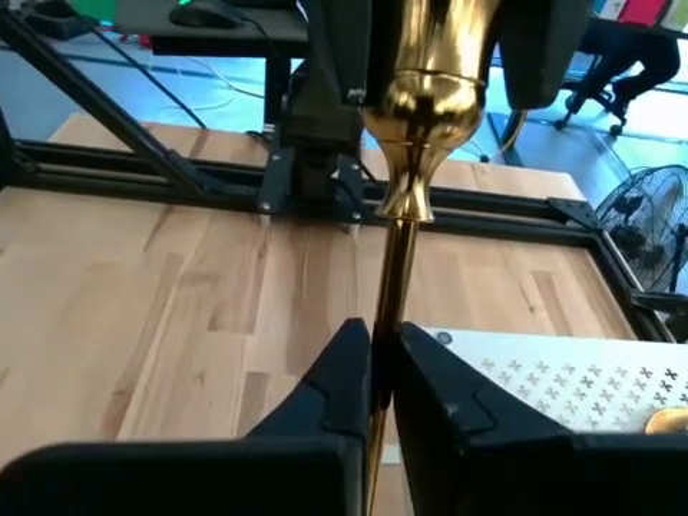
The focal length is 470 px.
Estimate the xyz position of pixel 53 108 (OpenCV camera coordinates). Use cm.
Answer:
(-144.7, -74.6, 227.7)

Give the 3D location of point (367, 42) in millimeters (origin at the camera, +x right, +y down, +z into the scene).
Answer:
(4, -36, 77)

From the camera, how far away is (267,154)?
26.05 inches

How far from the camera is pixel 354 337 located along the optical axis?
0.306ft

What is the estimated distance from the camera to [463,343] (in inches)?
10.31

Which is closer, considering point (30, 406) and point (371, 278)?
point (30, 406)

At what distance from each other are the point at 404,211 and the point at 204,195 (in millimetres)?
500

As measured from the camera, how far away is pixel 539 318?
1.645ft

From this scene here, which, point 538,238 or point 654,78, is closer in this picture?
point 538,238

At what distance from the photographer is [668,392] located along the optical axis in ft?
0.844

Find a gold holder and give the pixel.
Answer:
[426, 86]

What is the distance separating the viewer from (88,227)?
507 mm

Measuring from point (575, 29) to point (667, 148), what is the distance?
11.692 feet

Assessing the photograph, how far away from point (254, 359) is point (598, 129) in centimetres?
326.2

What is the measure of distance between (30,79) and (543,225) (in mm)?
2853

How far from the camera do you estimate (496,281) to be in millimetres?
536

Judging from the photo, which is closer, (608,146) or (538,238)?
(538,238)

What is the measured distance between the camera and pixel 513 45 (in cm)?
8.4
